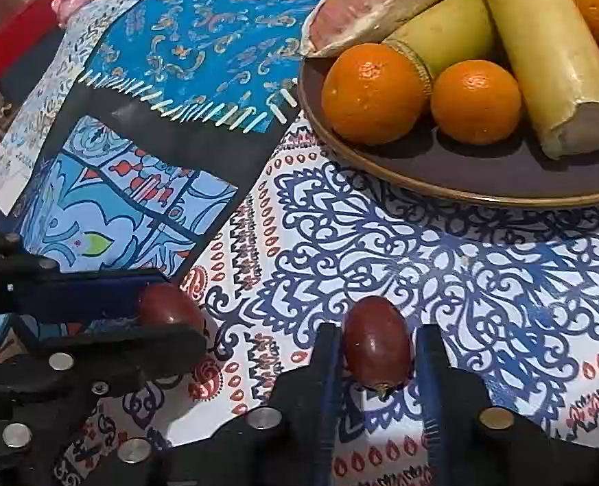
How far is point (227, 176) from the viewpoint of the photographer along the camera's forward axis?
0.638 feet

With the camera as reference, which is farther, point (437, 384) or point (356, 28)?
point (356, 28)

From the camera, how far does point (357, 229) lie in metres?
0.154

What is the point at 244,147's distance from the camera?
200 mm

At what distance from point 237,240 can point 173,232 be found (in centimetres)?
3.6

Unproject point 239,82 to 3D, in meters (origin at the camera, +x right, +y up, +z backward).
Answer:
(-0.036, 0.089, -0.224)

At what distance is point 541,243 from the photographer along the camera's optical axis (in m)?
0.125

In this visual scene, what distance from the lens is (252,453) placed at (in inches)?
2.80

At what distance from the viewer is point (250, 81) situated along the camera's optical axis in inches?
8.69

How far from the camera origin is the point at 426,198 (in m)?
0.153

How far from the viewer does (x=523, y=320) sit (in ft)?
0.379

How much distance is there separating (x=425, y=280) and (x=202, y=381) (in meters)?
0.084

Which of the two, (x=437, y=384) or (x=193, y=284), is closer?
(x=437, y=384)

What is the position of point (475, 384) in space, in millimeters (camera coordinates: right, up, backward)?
(39, -33, -87)

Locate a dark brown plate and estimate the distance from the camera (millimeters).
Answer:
[490,187], 125 millimeters

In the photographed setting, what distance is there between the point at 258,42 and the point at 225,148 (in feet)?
0.293

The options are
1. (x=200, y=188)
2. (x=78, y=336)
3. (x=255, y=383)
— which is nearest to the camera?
(x=78, y=336)
